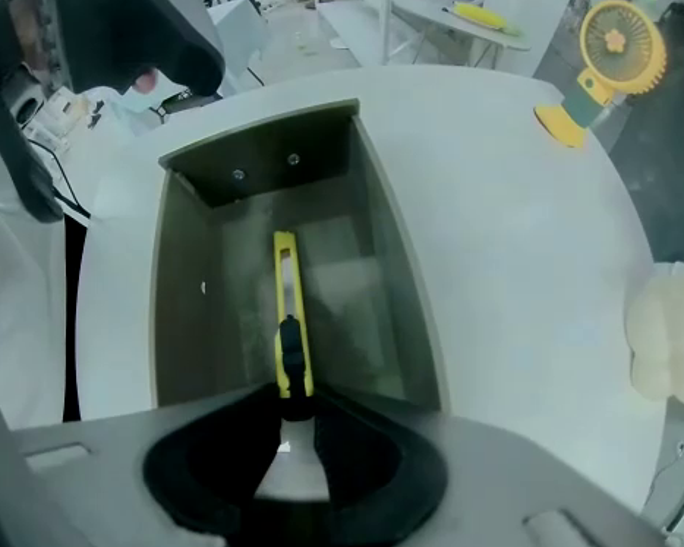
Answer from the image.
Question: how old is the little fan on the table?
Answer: Can't tell from a photo.

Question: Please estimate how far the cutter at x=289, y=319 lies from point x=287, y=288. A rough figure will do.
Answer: roughly 0.02 m

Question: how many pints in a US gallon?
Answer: 8 pints

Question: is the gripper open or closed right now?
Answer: It looks mostly closed, with the fingertips together at the end of the yellow tool.

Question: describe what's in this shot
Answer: A gripper reaches into an open dark drawer-like box holding a yellow and black utility knife, on a white table with a small yellow and green fan at the far right.

